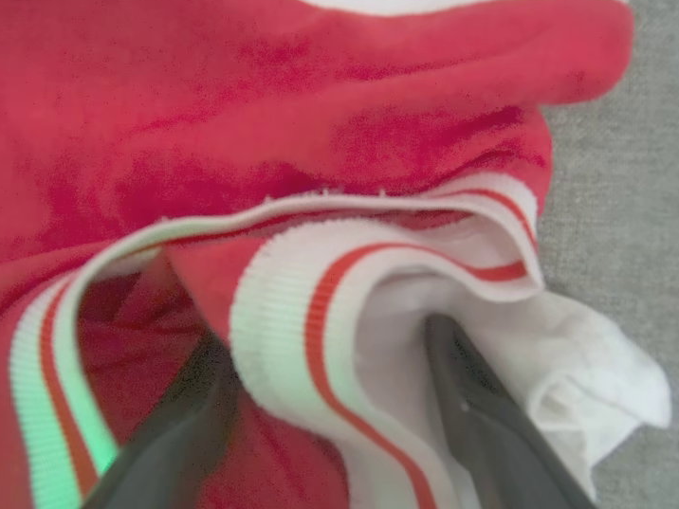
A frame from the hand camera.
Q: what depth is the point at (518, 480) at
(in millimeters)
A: 66 millimeters
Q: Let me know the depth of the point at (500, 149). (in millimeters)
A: 95 millimeters
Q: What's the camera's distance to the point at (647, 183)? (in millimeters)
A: 107 millimeters
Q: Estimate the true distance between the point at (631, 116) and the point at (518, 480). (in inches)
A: 3 inches
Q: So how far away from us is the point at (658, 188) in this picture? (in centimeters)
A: 11 centimeters
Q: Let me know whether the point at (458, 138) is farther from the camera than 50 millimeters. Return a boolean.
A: True
